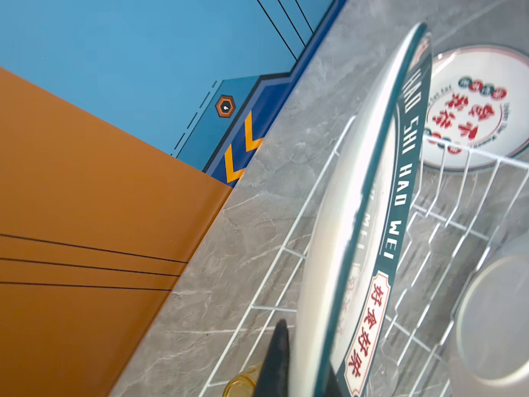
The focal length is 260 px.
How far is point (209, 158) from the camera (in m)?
0.56
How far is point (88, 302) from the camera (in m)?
0.50
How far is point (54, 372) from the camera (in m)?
0.50
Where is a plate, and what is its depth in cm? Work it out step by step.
Pixel: (490, 102)
Endpoints: (484, 150), (498, 45)
Apparent size = sqrt((498 - 484)**2 + (150 - 45)**2) = 106 px
True size ~ 16.1 cm
Depth = focal length * true size / apparent size = 260 * 16.1 / 106 = 39.5 cm
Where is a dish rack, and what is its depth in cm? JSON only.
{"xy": [472, 209], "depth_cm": 35.8}
